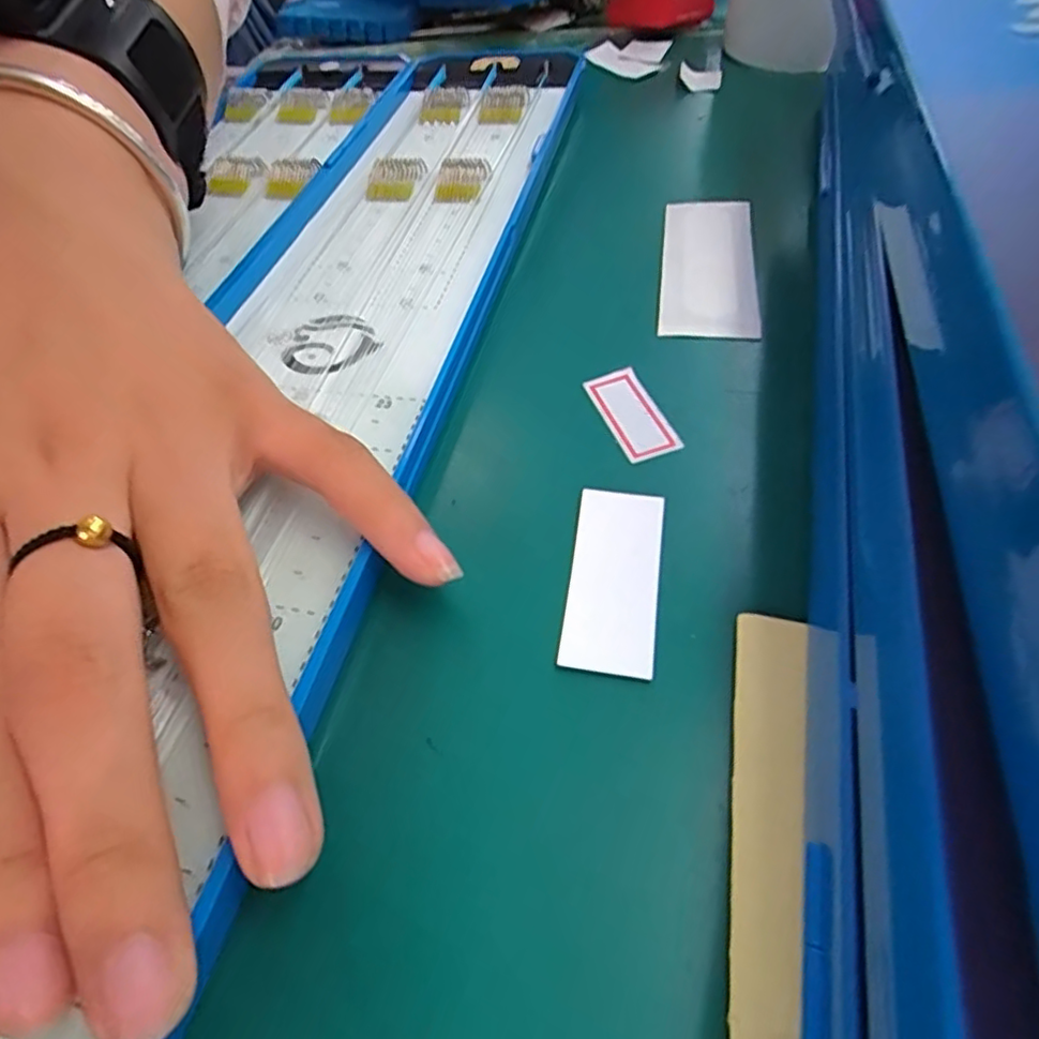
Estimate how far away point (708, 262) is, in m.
0.22
